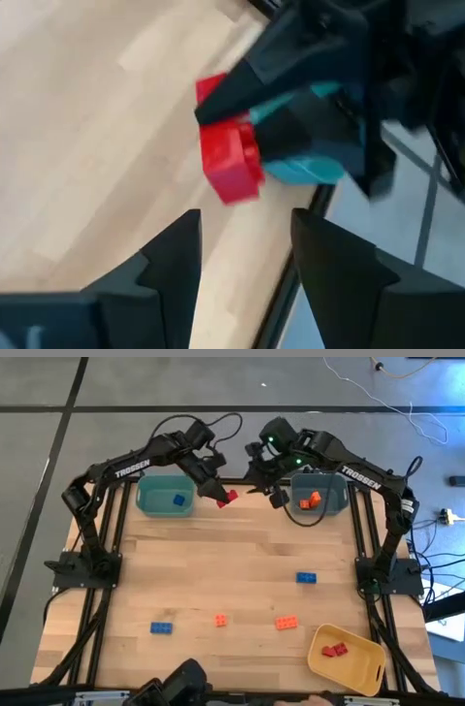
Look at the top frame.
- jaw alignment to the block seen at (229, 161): 0.5 cm left, then 1.3 cm up
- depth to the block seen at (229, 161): 13.9 cm
